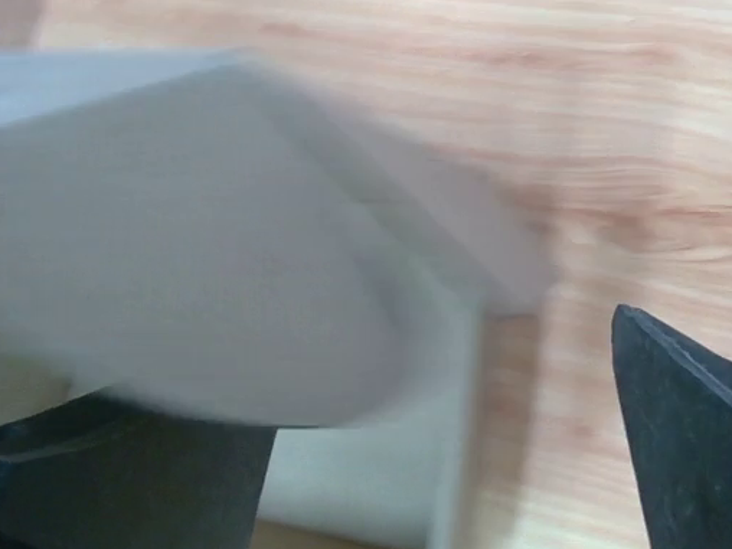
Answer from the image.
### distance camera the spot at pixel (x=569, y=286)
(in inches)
11.8

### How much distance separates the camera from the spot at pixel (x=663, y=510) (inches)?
4.3

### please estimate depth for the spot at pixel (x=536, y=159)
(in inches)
12.2

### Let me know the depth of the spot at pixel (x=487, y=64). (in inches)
12.8

